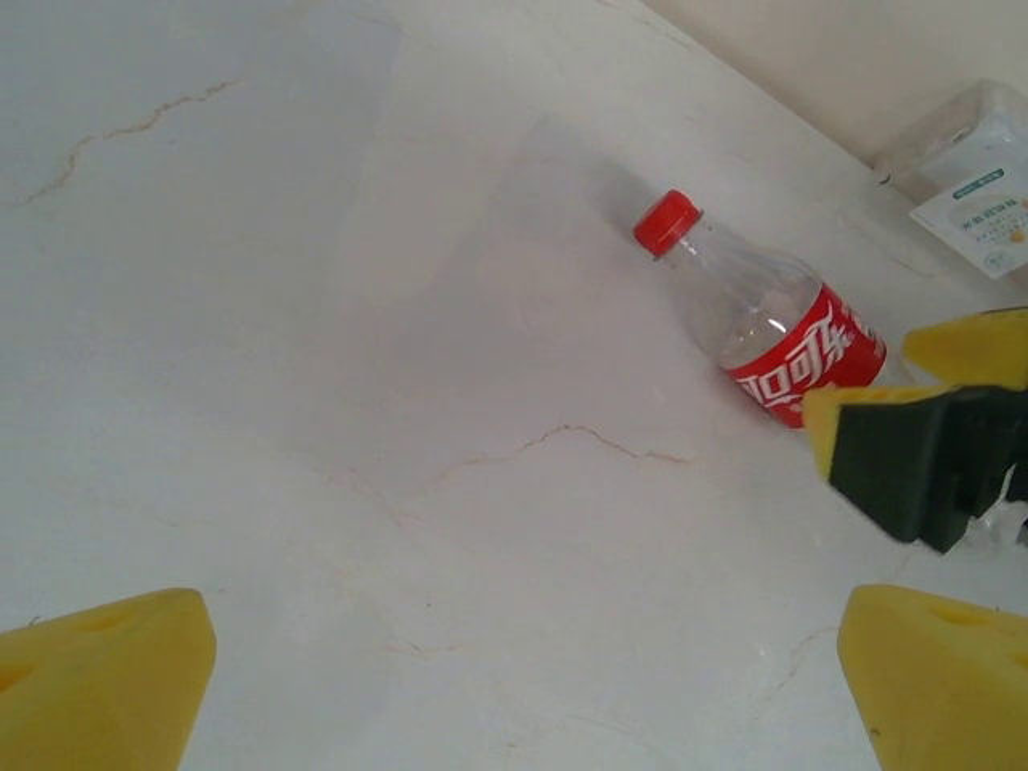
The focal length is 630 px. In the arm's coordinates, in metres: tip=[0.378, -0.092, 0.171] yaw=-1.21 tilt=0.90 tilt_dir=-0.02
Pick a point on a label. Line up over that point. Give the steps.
Label: at (829, 349)
Spot straight below the gripper: (341, 624)
Offset right in the picture ~ 0.198 m
Offset up in the picture ~ 0.117 m
Picture right, in the arm's axes = (cos(yaw), sin(yaw)) = (cos(-1.21), sin(-1.21)) = (0.353, -0.936)
Picture up, in the arm's axes = (-sin(yaw), cos(yaw)) = (0.936, 0.353)
Move = offset right * picture right + offset up * picture up = 0.198 * (0.353, -0.936) + 0.117 * (0.936, 0.353) = (0.179, -0.144) m
Goal = tip + move = (0.378, -0.092) + (0.179, -0.144) = (0.557, -0.236) m
Distance to move = sqrt(0.179**2 + (-0.144)**2) = 0.230 m
Lined up before the move (within 0.02 m)? 0.230 >= 0.02, so no
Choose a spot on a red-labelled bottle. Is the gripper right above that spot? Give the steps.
Red-labelled bottle: at (762, 314)
Spot straight below the gripper: (341, 624)
Offset right in the picture ~ 0.170 m
Offset up in the picture ~ 0.134 m
Picture right, in the arm's axes = (cos(yaw), sin(yaw)) = (cos(-1.21), sin(-1.21)) = (0.353, -0.936)
Picture up, in the arm's axes = (-sin(yaw), cos(yaw)) = (0.936, 0.353)
Move = offset right * picture right + offset up * picture up = 0.170 * (0.353, -0.936) + 0.134 * (0.936, 0.353) = (0.185, -0.112) m
Goal = tip + move = (0.378, -0.092) + (0.185, -0.112) = (0.563, -0.204) m
Distance to move = sqrt(0.185**2 + (-0.112)**2) = 0.216 m
Lined up (within 0.02 m)? 0.216 >= 0.02, so no
